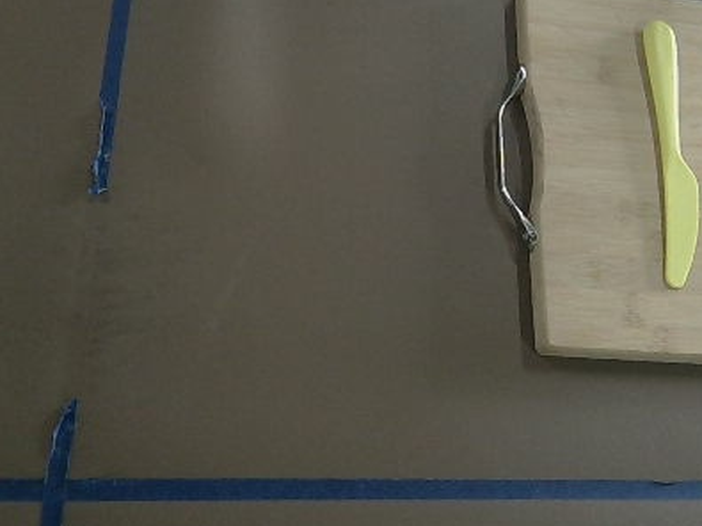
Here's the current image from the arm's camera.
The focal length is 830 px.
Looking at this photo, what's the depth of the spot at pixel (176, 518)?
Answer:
It's about 40.1 cm away.
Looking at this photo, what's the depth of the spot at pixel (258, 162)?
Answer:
It's about 46.5 cm away.
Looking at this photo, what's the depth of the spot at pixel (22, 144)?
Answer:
It's about 45.2 cm away.
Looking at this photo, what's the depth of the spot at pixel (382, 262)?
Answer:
It's about 45.4 cm away.
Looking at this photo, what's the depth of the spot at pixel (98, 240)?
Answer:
It's about 43.9 cm away.
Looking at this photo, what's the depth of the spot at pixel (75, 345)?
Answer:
It's about 42.1 cm away.
